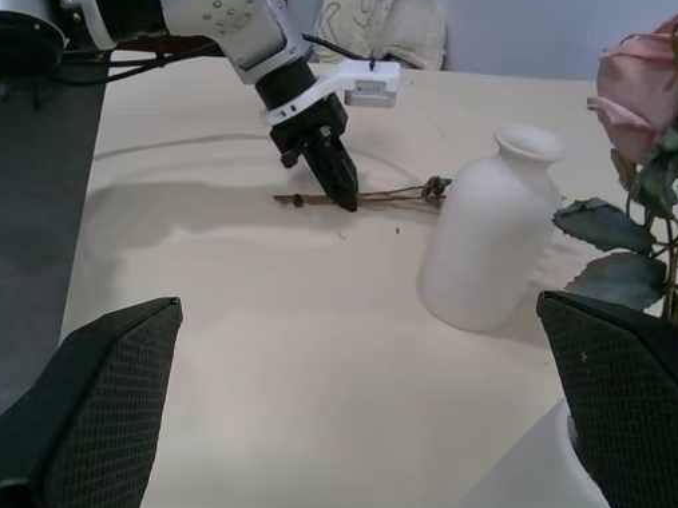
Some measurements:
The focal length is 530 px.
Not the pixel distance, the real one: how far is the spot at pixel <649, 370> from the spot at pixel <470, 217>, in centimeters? 27.8 cm or so.
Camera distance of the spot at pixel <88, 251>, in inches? Somewhere near 15.3 in.
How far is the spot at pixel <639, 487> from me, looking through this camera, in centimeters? 7.3 cm or so.
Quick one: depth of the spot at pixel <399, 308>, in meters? Looks like 0.395 m.
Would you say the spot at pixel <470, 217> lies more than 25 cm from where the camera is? Yes
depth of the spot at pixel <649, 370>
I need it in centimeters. Depth: 7.2 cm.
